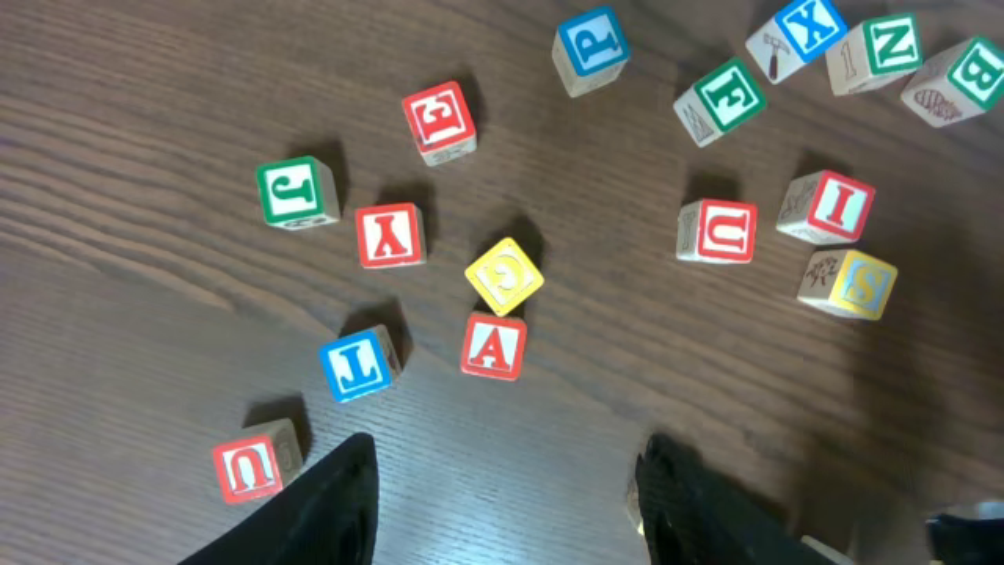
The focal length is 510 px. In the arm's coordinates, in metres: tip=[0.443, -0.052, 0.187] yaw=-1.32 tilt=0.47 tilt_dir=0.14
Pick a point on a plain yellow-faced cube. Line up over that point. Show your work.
Plain yellow-faced cube: at (849, 280)
Spot straight below the gripper: (484, 353)
Offset right in the picture ≈ 0.191 m
Offset up in the picture ≈ 0.039 m
Picture right, in the arm's axes = (cos(yaw), sin(yaw)) = (cos(-1.32), sin(-1.32)) = (0.248, -0.969)
Picture up, in the arm's axes = (-sin(yaw), cos(yaw)) = (0.969, 0.248)
Move = offset right × picture right + offset up × picture up = 0.191 × (0.248, -0.969) + 0.039 × (0.969, 0.248) = (0.085, -0.175) m
Goal = tip + move = (0.443, -0.052) + (0.085, -0.175) = (0.528, -0.227) m
Length of the move = √(0.085² + (-0.175)²) = 0.195 m
Lined up before moving (within 0.02 m)? 0.195 ≥ 0.02, so no
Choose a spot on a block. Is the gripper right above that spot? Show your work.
Block: at (590, 52)
Spot straight below the gripper: (484, 353)
Offset right in the picture ≈ 0.053 m
Offset up in the picture ≈ 0.153 m
Picture right, in the arm's axes = (cos(yaw), sin(yaw)) = (cos(-1.32), sin(-1.32)) = (0.248, -0.969)
Picture up, in the arm's axes = (-sin(yaw), cos(yaw)) = (0.969, 0.248)
Move = offset right × picture right + offset up × picture up = 0.053 × (0.248, -0.969) + 0.153 × (0.969, 0.248) = (0.161, -0.013) m
Goal = tip + move = (0.443, -0.052) + (0.161, -0.013) = (0.604, -0.065) m
Length of the move = √(0.161² + (-0.013)²) = 0.162 m
Lined up (within 0.02 m)? 0.162 ≥ 0.02, so no
